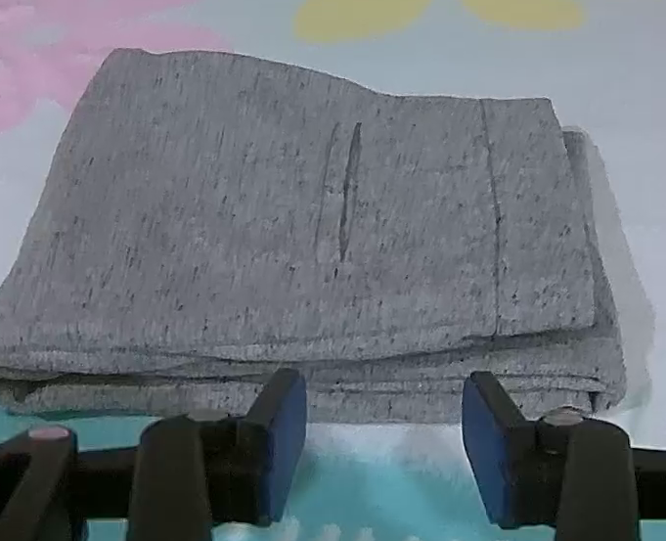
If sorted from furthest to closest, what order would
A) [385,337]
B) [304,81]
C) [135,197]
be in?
[304,81] → [135,197] → [385,337]

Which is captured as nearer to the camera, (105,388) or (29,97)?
(105,388)

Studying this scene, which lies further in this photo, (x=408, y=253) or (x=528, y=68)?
(x=528, y=68)

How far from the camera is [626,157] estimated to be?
0.422m

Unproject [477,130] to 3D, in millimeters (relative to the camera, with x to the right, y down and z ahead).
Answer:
(89, -86, 437)

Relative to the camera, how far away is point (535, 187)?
388mm

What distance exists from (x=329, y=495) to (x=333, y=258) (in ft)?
0.373

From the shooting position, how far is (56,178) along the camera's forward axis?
0.405 metres

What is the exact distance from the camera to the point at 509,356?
1.027 ft

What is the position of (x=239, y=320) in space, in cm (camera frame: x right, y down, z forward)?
(-4.2, 2.3, 32.7)

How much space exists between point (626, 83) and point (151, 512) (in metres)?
0.478

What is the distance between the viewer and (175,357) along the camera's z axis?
316mm

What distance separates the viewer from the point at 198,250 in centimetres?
36.1

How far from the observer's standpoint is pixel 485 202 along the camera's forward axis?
1.260 ft

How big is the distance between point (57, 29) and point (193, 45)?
130 mm

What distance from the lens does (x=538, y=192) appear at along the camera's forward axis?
383 millimetres

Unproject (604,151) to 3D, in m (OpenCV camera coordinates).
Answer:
(0.169, -0.073, 0.427)

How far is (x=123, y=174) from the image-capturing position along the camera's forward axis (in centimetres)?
40.2

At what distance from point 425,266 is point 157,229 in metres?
0.139

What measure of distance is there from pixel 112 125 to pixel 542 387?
298mm

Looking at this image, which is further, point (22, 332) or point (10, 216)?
point (10, 216)

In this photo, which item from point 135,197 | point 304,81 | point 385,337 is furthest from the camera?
point 304,81

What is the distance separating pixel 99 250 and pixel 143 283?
0.037 m
